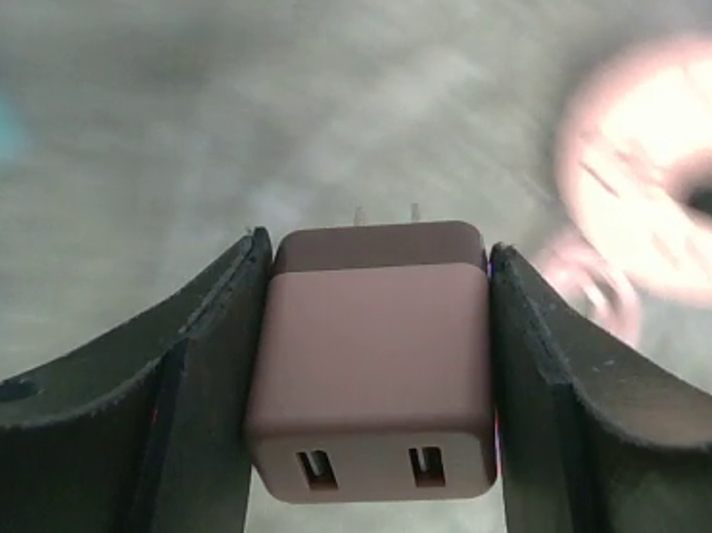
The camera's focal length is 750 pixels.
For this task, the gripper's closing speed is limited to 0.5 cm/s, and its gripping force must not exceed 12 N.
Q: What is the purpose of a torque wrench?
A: A torque wrench is used to tighten a fastener to a specified torque.
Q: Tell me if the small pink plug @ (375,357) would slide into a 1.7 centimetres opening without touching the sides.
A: no
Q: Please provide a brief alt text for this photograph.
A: Robot gripper grasping a two-port charger
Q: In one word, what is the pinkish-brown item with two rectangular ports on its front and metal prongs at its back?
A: Charger
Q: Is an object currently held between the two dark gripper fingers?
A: Yes, it is.
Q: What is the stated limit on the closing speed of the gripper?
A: The closing speed is limited to 0.5 cm/s.
